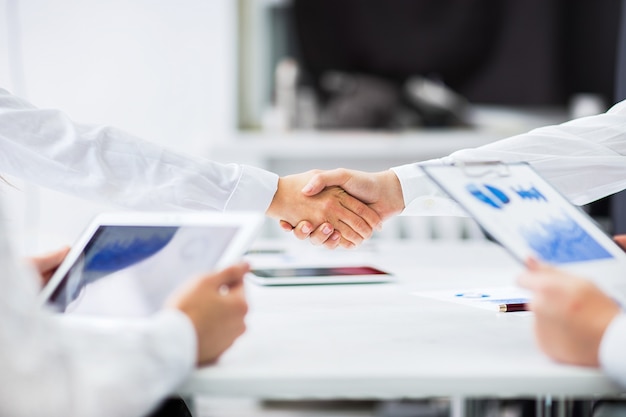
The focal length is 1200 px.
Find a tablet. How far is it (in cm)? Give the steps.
Pixel: (144, 258)
Edges: (40, 294), (262, 220)
Size in the image = sqrt((262 - 40)^2 + (294 - 220)^2) = 234 px
Actual size ≈ 22.5 cm
Depth = focal length * actual size / size in the image = 1200 * 22.5 / 234 = 115.4 cm
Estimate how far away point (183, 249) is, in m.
1.137
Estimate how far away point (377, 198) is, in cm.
161.0
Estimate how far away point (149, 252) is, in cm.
115.9
